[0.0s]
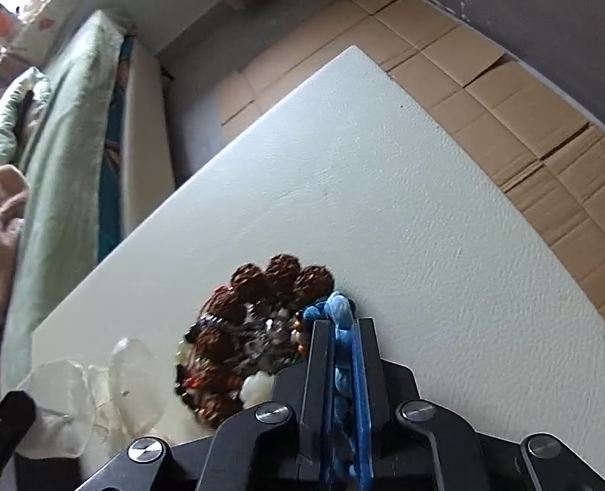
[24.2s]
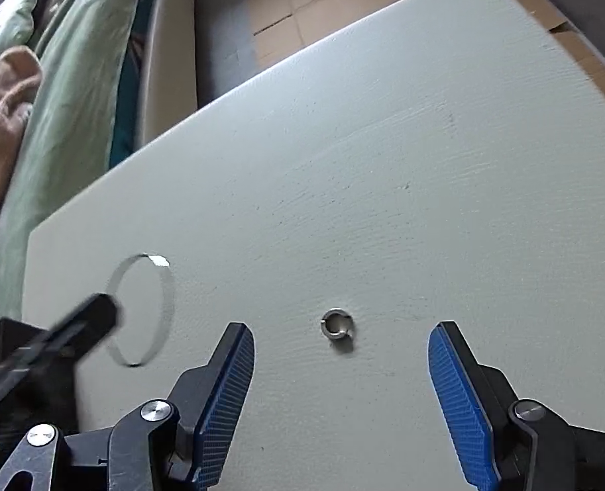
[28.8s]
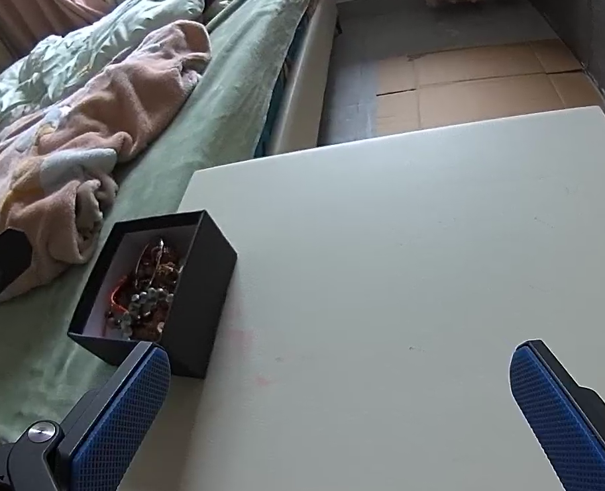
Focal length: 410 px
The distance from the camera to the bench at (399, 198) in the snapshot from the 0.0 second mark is 19.4 cm.
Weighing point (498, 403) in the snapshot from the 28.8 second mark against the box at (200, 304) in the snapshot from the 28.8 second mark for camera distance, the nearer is point (498, 403) in the snapshot from the 28.8 second mark.
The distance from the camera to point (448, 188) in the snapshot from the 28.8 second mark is 30.9 cm.
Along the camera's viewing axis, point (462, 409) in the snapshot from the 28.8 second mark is 20.8 cm out.
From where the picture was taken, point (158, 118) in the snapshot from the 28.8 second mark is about 54.4 cm away.
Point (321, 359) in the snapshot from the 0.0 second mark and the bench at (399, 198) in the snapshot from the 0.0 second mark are 11.8 cm apart.
